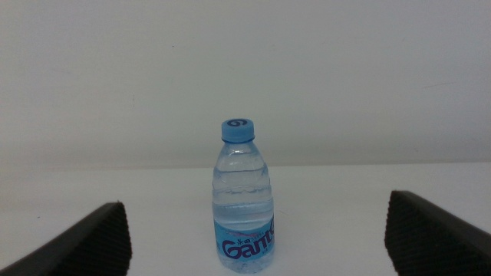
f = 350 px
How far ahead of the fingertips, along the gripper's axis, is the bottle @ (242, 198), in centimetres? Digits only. 19.3
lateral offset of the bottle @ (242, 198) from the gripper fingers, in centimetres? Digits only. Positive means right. -1.0
